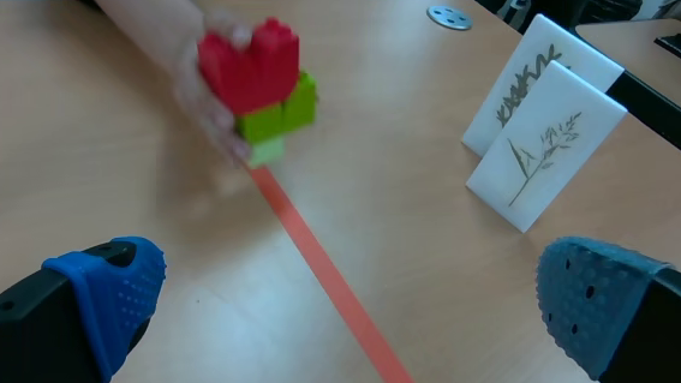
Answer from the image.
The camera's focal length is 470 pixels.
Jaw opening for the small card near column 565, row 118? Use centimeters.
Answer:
7.2 centimetres.
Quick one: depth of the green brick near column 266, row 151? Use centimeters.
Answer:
38.2 centimetres.
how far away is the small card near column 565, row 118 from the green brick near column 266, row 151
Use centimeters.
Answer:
25.0 centimetres.
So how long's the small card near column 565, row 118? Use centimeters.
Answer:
13.9 centimetres.
